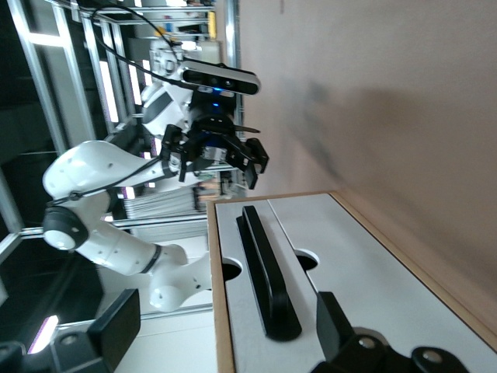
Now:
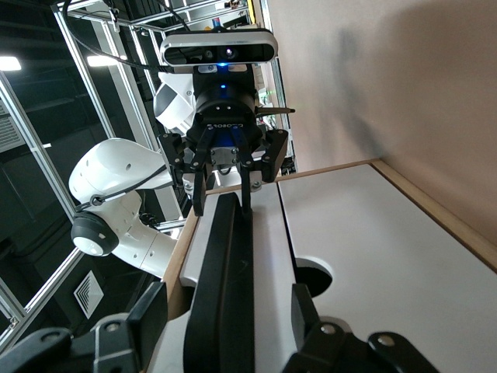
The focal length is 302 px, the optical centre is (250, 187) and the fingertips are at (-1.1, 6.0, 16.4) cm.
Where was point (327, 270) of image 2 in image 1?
[315, 258]
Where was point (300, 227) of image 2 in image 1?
[293, 232]
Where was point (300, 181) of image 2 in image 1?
[283, 200]
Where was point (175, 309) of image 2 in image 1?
[221, 277]
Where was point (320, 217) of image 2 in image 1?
[304, 227]
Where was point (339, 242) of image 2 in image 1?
[320, 243]
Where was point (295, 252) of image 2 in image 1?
[293, 247]
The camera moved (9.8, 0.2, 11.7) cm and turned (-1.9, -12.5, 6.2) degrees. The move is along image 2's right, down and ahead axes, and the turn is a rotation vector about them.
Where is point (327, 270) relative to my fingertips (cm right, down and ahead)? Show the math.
In image 1: (315, 258)
Lens distortion: small
Corrected for the turn = (315, 258) rotated by (1.9, 12.5, -6.2) degrees = (395, 241)
Parallax in x = 395 - 327 = 68 px
Pixels from centre = 395 - 250 = 145 px
Depth = (focal length × move right - pixels from centre × move ahead) / parallax = (302 × 9.8 - 145 × 11.7) / 68 = (2959.6 - 1696.5) / 68 = 1263.1 / 68 = 18.6 cm
Right of the camera = (x - centre x) × depth / focal length = (327 - 250) × 18.6 / 302 = 4.7 cm
Down from the camera = (y - centre y) × depth / focal length = (270 - 187) × 18.6 / 302 = 5.1 cm
From the fingertips = (right, down, depth) - fingertips = (4.7, 5.1, 18.6) - (-1.1, 6.0, 16.4) = (5.8, -0.9, 2.2) cm
Between the fingers? no
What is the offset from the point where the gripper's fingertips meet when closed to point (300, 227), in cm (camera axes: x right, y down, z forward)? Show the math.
In image 1: (293, 232)
Lens distortion: small
Corrected for the turn = (293, 232) rotated by (1.9, 12.5, -6.2) degrees = (368, 215)
Parallax in x = 368 - 300 = 68 px
Pixels from centre = 368 - 250 = 118 px
Depth = (focal length × move right - pixels from centre × move ahead) / parallax = (302 × 9.8 - 118 × 11.7) / 68 = (2959.6 - 1380.6) / 68 = 1579 / 68 = 23.2 cm
Right of the camera = (x - centre x) × depth / focal length = (300 - 250) × 23.2 / 302 = 3.8 cm
Down from the camera = (y - centre y) × depth / focal length = (227 - 187) × 23.2 / 302 = 3.1 cm
From the fingertips = (right, down, depth) - fingertips = (3.8, 3.1, 23.2) - (-1.1, 6.0, 16.4) = (4.9, -2.9, 6.8) cm
Between the fingers? no
